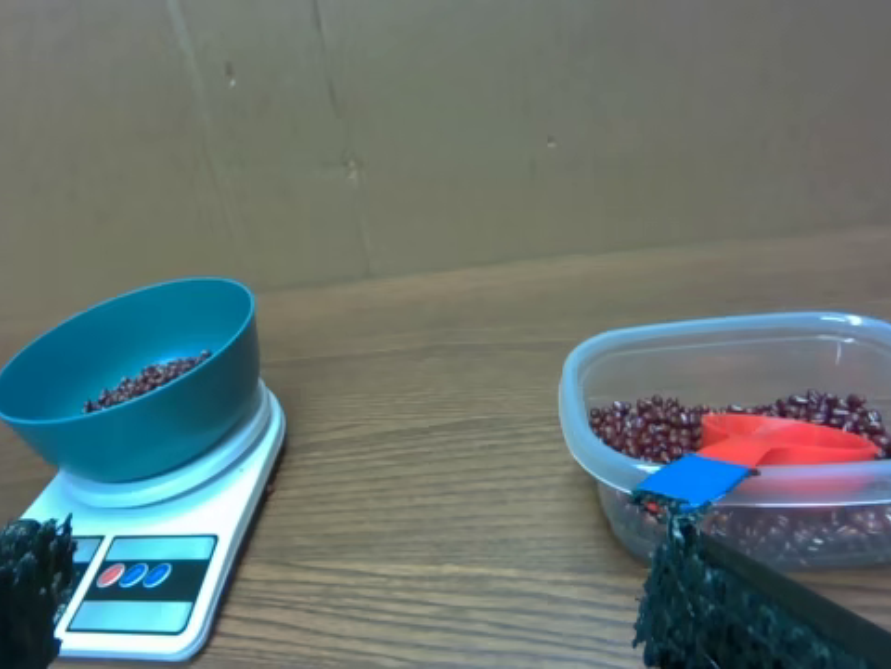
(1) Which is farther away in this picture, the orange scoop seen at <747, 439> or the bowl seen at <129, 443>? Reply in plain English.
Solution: Seen from the camera, of the orange scoop seen at <747, 439> and the bowl seen at <129, 443> the further one is the bowl.
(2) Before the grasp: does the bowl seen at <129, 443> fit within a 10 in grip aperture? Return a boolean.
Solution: true
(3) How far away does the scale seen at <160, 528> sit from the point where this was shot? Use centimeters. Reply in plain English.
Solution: The scale seen at <160, 528> sits 34.1 cm from the camera.
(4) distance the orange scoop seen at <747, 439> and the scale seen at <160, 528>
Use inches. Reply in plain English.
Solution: As the crow flies, the orange scoop seen at <747, 439> to the scale seen at <160, 528> is 11.8 in.
